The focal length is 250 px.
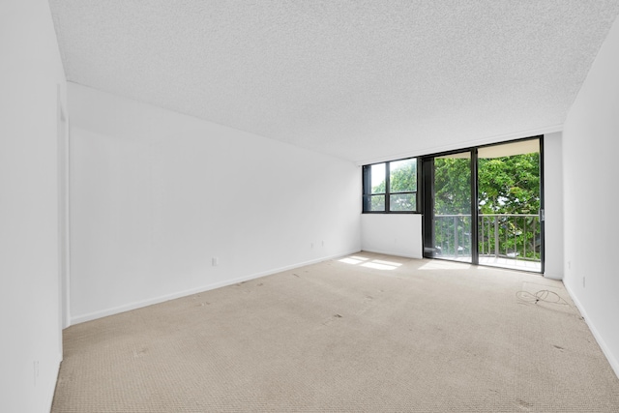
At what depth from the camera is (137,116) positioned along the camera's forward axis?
2781mm

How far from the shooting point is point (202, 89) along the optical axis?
255cm

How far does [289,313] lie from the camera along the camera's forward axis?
2594mm

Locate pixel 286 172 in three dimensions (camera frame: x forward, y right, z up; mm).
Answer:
(4473, -412, 613)

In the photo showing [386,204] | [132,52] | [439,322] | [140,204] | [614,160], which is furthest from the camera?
[386,204]

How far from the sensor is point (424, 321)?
93.9 inches

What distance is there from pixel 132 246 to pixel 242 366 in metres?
1.89

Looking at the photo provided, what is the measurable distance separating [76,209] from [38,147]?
1495 mm

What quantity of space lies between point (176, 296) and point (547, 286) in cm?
493

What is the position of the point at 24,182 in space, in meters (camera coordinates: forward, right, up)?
(1.03, -1.19, 0.10)

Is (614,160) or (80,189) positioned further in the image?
(80,189)

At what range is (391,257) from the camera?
17.8 feet

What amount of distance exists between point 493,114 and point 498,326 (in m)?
2.53

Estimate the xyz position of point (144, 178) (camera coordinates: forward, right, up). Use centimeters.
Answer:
(281, -188, 32)

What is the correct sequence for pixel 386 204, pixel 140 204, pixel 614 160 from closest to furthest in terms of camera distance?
pixel 614 160 < pixel 140 204 < pixel 386 204

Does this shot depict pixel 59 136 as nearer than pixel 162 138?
Yes

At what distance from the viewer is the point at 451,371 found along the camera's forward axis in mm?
1637

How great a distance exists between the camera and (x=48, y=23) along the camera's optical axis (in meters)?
1.52

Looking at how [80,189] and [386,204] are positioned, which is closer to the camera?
[80,189]

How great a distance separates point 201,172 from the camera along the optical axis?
3303 mm

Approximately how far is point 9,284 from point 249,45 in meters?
1.91

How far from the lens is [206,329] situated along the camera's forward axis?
2262 mm

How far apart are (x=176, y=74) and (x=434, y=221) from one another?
5.13 m
